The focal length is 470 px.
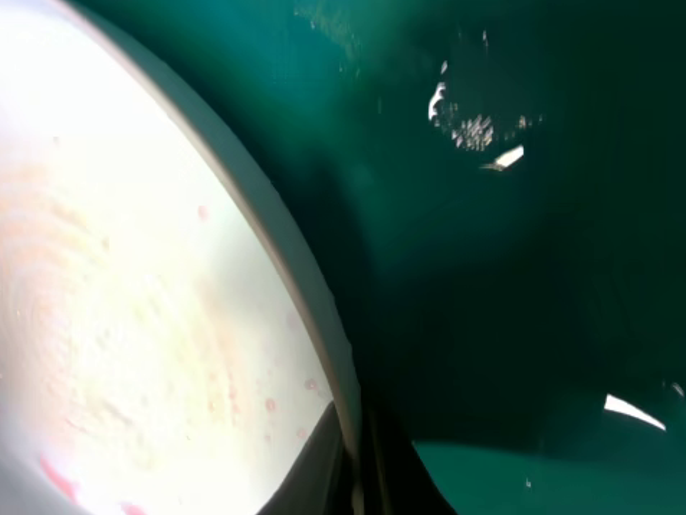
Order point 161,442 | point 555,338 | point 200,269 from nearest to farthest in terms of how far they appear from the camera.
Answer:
point 555,338
point 200,269
point 161,442

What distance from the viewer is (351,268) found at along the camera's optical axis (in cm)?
8.9

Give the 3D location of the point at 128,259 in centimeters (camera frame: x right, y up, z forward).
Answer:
(-5.1, -0.1, 11.3)

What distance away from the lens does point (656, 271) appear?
0.222 feet

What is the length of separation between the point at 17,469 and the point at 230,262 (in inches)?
4.91

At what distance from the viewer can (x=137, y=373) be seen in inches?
4.94

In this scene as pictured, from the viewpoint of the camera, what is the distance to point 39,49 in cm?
10.0

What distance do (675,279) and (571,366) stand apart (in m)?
0.021

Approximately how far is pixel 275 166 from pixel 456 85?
0.118 feet

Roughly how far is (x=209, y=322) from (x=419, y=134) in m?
0.065

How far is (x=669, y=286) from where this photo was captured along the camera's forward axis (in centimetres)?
6.8

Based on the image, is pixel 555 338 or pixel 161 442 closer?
pixel 555 338

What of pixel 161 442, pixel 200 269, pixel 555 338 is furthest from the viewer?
pixel 161 442

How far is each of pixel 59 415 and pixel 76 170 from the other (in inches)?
3.27

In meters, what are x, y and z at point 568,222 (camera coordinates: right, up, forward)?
(0.035, 0.005, 0.070)

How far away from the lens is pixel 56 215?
0.118 metres

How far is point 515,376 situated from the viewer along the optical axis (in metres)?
0.083

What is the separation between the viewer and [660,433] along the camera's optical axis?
0.076m

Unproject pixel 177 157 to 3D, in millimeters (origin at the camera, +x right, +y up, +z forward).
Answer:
(-33, 20, 95)

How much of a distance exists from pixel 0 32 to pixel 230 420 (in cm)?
10.0

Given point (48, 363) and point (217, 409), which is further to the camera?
point (48, 363)

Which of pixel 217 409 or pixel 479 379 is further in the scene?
pixel 217 409

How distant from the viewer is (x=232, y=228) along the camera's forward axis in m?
0.095
